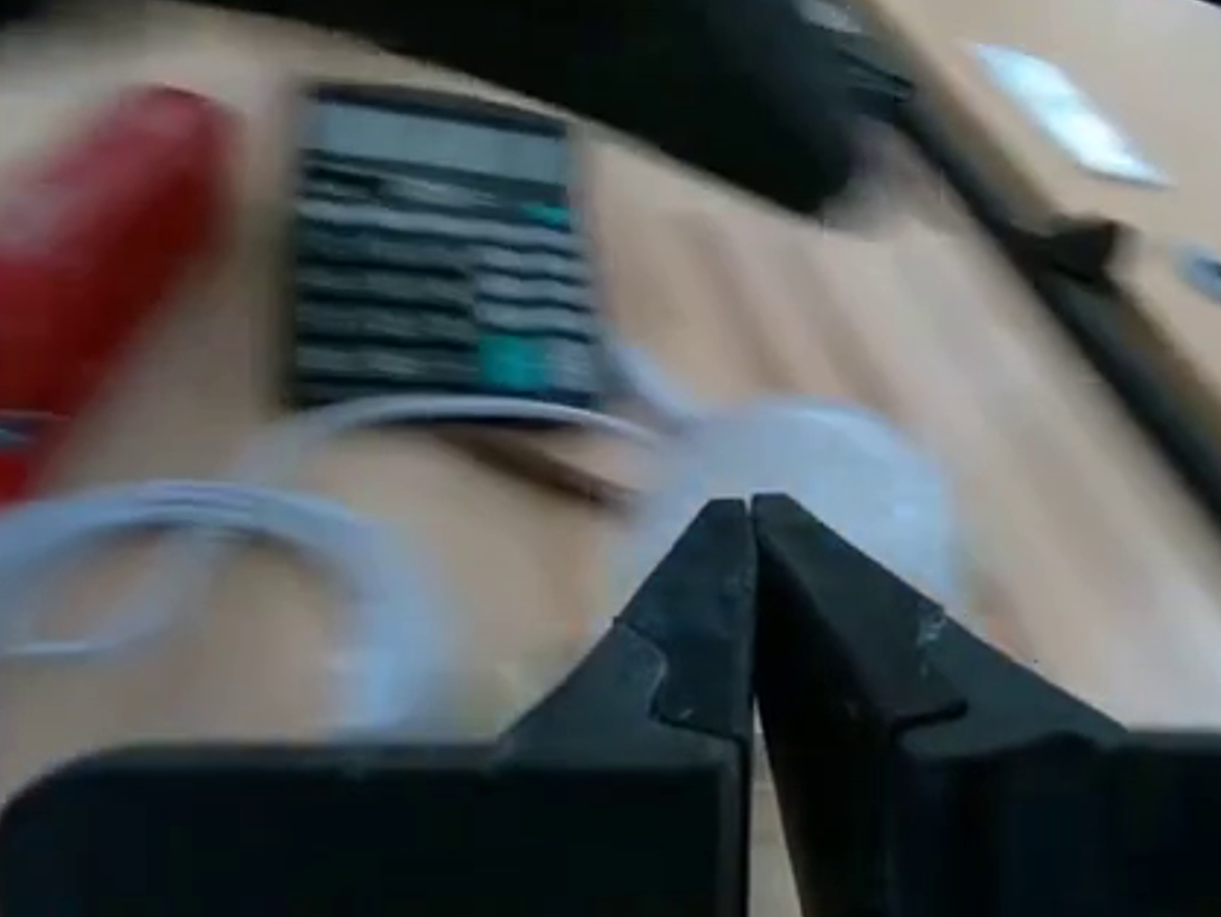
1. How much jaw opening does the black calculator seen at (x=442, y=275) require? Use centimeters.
11.1 centimeters
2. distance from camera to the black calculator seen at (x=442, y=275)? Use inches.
13.9 inches
